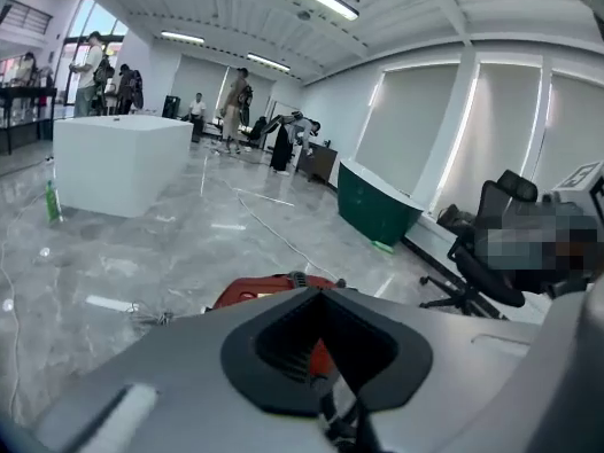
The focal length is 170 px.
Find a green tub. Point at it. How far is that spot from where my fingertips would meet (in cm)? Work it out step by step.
Where the fingertips would meet: pixel (330, 283), depth ≈ 11.0 cm
Green tub: pixel (382, 207), depth ≈ 163.8 cm
Ahead = object depth - fingertip depth = 163.8 - 11.0 = 152.8 cm
Right of the fingertips ≈ 62.8 cm
Down from the fingertips ≈ -2.5 cm
Distance = √(ahead² + right² + down²) = √(152.8² + 62.8² + (-2.5)²) = 165.2 cm
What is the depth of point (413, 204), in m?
1.785
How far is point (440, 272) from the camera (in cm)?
154.4
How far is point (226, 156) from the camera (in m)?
3.283
